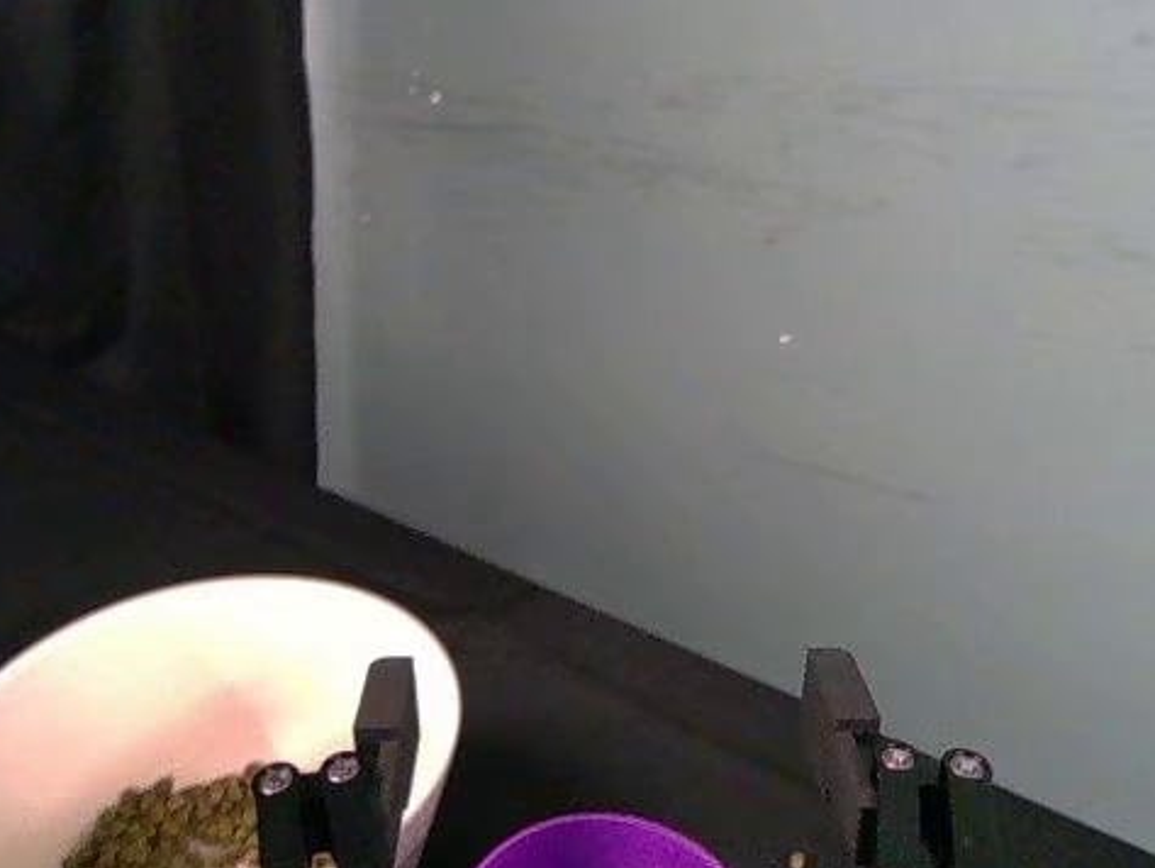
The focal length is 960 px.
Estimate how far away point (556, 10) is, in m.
0.713
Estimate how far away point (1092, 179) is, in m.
0.536
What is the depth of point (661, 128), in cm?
68.6
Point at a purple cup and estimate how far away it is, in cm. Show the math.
Location: (581, 847)
Edges: (479, 866), (700, 844)
Size in the image = √((700 - 479)² + (866 - 844)²) = 222 px
True size ≈ 5.0 cm
Distance from the camera = focal length × true size / size in the image = 960 × 5.0 / 222 = 21.6 cm
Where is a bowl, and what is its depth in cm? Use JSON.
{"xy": [196, 681], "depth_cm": 31.0}
